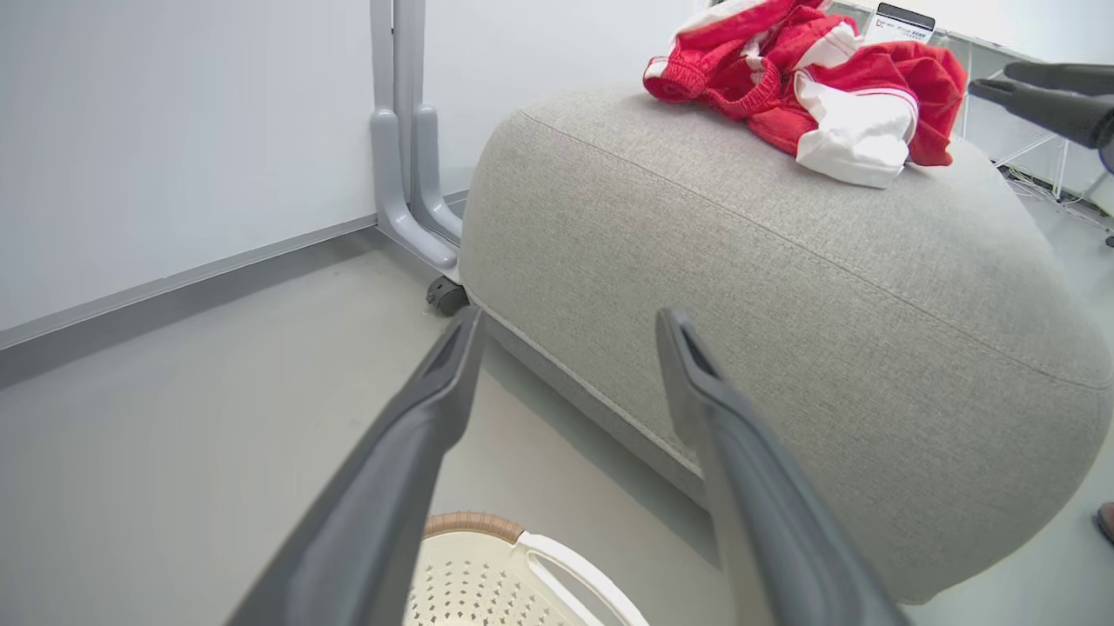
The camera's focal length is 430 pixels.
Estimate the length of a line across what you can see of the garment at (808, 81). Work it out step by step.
Real size ~ 24.4 cm
Endpoints: (679, 31), (948, 136)
Size in pixels = sqrt((948 - 679)**2 + (136 - 31)**2) = 289 px
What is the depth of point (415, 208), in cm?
68.0
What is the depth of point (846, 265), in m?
0.28
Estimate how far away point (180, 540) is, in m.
0.34
